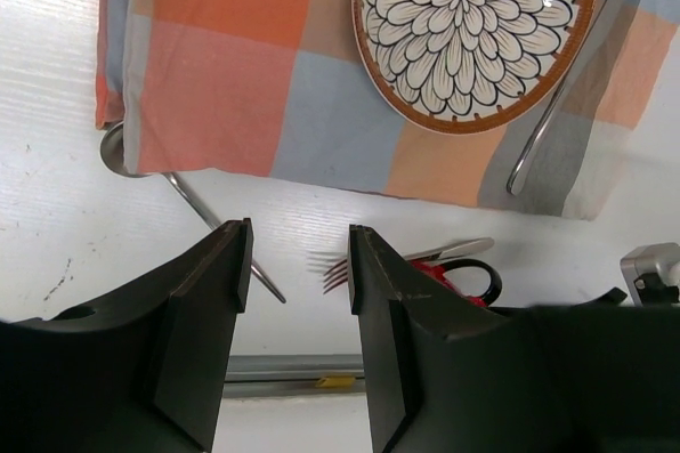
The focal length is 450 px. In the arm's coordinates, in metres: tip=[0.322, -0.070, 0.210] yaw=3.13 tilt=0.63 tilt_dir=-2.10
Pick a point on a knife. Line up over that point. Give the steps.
Knife: at (605, 21)
Where the gripper would land: (219, 121)
Gap right in the image ≈ 0.343 m
Gap up in the image ≈ 0.068 m
Image right, in the arm's axes = (cos(yaw), sin(yaw)) = (cos(3.13), sin(3.13)) = (-1.000, 0.012)
Image up, in the arm's axes = (-sin(yaw), cos(yaw)) = (-0.012, -1.000)
Move = gap right × image right + gap up × image up = 0.343 × (-1.000, 0.012) + 0.068 × (-0.012, -1.000) = (-0.344, -0.064) m
New position = tip + move = (0.322, -0.070) + (-0.344, -0.064) = (-0.022, -0.134) m
Distance to move = √((-0.344)² + (-0.064)²) = 0.350 m
Lined up already (within 0.02 m)? 0.350 ≥ 0.02, so no
